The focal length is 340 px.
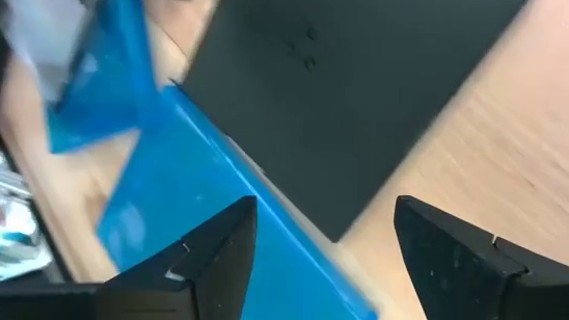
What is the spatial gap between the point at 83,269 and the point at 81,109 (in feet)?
0.457

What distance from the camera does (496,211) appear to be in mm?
120

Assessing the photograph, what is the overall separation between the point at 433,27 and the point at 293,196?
0.321 ft

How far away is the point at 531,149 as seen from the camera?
112mm

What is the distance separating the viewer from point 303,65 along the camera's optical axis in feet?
0.525

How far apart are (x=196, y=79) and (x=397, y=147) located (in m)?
0.125

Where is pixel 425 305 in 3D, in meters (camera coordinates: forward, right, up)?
(0.087, 0.037, -0.039)

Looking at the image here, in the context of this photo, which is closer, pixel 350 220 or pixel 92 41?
pixel 350 220

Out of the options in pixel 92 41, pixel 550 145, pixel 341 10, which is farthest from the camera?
pixel 92 41

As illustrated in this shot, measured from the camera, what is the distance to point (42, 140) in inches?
12.93

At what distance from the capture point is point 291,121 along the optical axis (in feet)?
0.549

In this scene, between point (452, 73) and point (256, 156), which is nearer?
point (452, 73)

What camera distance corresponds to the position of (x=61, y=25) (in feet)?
0.907

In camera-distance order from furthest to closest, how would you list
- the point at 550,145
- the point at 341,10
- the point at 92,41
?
the point at 92,41 → the point at 341,10 → the point at 550,145

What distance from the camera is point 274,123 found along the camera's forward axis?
17.3cm

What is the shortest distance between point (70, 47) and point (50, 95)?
5.6cm

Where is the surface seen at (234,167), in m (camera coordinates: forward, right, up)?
(0.191, -0.028, -0.004)

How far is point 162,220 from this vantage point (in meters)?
0.232

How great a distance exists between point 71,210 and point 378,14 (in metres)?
0.302

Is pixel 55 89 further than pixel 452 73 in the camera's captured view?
Yes

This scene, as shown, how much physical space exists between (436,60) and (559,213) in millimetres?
68

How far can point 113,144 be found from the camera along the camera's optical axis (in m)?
0.261

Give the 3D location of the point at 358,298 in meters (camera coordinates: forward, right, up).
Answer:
(0.155, 0.034, -0.064)
